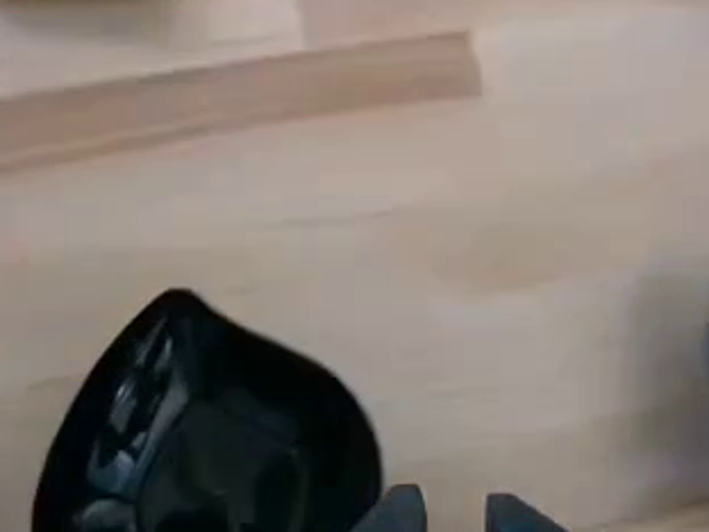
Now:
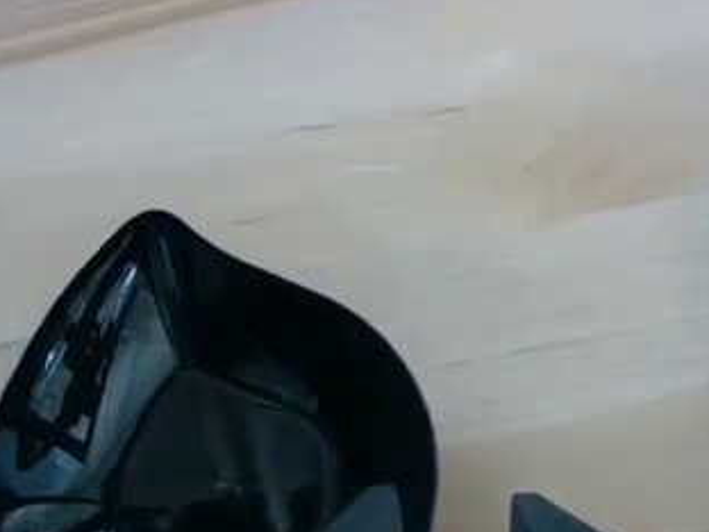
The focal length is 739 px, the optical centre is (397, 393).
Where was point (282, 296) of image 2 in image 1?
[271, 356]
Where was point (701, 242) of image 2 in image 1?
[573, 317]
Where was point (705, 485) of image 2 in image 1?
[573, 494]
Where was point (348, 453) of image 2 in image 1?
[316, 469]
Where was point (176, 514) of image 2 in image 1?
[187, 513]
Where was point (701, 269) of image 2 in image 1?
[573, 337]
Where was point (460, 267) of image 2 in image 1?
[398, 331]
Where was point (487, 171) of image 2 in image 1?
[419, 261]
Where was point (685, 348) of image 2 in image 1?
[560, 395]
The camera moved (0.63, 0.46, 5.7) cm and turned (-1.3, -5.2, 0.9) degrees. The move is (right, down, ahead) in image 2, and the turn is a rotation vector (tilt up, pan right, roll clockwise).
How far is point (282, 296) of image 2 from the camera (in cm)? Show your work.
In image 1: (271, 356)
Lens distortion: small
Without the rotation = (271, 356) rotated by (1.3, 5.2, -0.9) degrees = (338, 341)
Shift in x = 338 - 282 = 56 px
Pixels from centre = 338 - 397 = -59 px
Depth = (focal length * move right - pixels from centre * move ahead) / shift = (739 * 0.63 - (-59) * 5.7) / 56 = (465.57 - (-336.3)) / 56 = 801.87 / 56 = 14.3 cm
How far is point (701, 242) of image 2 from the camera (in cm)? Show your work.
In image 1: (573, 317)
Lens distortion: small
Without the rotation = (573, 317) rotated by (1.3, 5.2, -0.9) degrees = (645, 294)
Shift in x = 645 - 701 = -56 px
Pixels from centre = 645 - 397 = 248 px
Depth = (focal length * move right - pixels from centre * move ahead) / shift = (739 * 0.63 - 248 * 5.7) / (-56) = (465.57 - 1413.6) / (-56) = -948.03 / (-56) = 16.9 cm
